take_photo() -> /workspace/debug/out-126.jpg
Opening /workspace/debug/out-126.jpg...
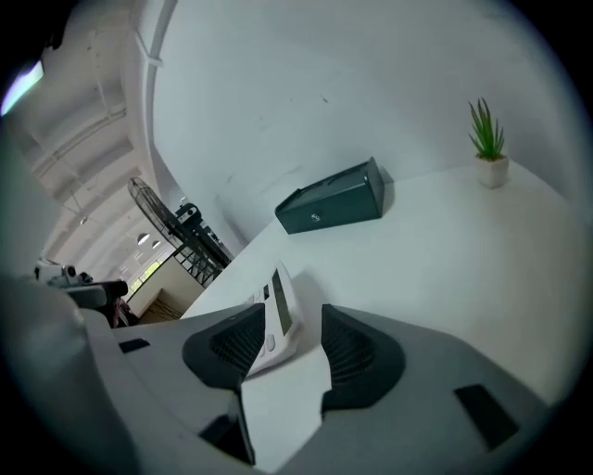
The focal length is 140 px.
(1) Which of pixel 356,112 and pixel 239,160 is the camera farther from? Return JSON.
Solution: {"result": "pixel 239,160"}
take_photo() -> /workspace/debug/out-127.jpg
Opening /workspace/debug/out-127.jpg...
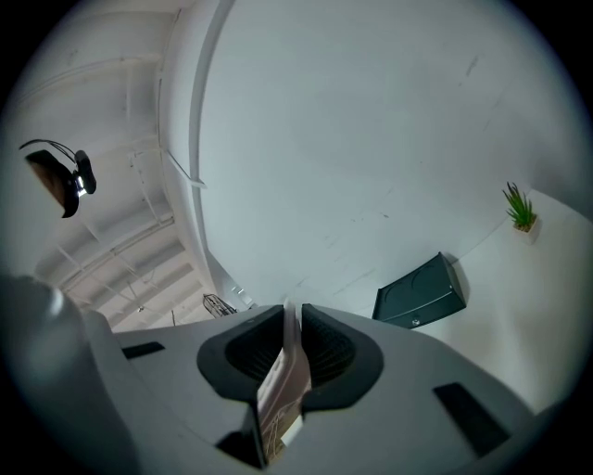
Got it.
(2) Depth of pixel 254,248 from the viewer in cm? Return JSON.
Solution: {"result_cm": 103.4}
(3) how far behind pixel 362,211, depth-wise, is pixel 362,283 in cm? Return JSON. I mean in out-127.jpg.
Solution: {"result_cm": 11.7}
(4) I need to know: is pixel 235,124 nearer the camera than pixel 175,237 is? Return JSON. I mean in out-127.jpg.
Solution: {"result": true}
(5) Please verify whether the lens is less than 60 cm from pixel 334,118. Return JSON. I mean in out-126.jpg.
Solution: {"result": true}
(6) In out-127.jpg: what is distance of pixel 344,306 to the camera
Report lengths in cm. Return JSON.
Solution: {"result_cm": 65.7}
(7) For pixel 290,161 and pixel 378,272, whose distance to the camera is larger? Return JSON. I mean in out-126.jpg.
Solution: {"result": "pixel 290,161"}
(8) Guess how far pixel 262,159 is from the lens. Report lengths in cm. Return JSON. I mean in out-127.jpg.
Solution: {"result_cm": 59.4}
